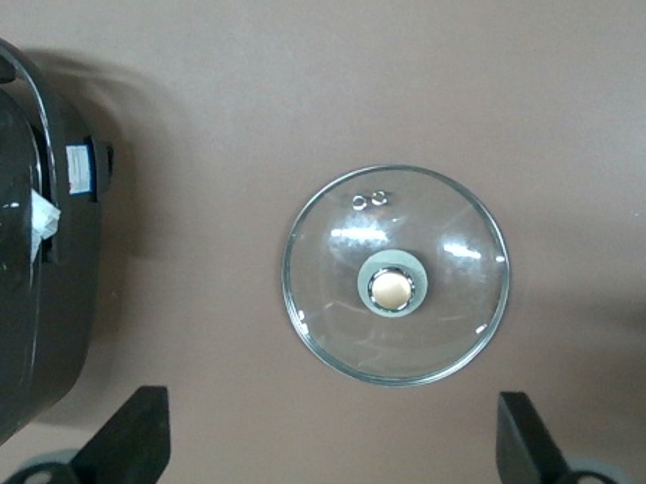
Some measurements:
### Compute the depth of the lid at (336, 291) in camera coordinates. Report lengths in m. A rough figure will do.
Approximately 0.61 meters

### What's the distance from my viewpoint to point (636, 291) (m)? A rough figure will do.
Approximately 0.56 meters

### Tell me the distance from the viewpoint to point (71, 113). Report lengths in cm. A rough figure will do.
Approximately 55 centimeters

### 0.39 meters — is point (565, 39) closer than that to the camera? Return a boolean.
False

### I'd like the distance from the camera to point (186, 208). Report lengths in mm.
Approximately 617 millimeters

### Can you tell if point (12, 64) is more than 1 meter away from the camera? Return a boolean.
False

